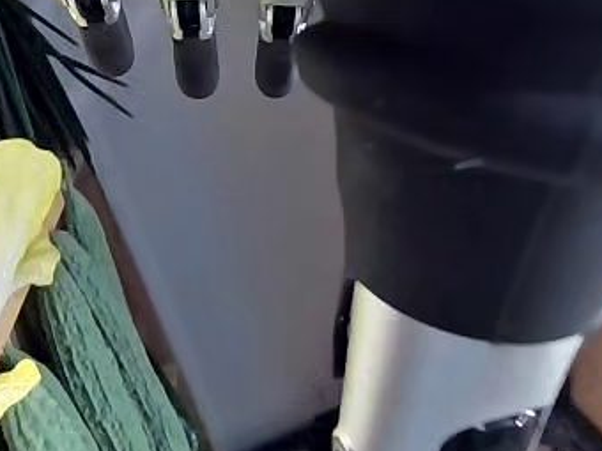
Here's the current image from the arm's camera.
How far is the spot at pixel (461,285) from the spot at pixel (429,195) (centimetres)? Around 1.5 cm.
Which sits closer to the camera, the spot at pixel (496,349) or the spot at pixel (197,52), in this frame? Should be the spot at pixel (496,349).
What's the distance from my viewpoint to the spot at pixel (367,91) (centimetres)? Approximately 5.9 cm.
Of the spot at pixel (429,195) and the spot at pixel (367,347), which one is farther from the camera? The spot at pixel (367,347) is further.
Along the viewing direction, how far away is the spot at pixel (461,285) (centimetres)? 7.0 cm, roughly.
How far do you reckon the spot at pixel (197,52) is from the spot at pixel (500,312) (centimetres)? Straight line: 14.6 cm.
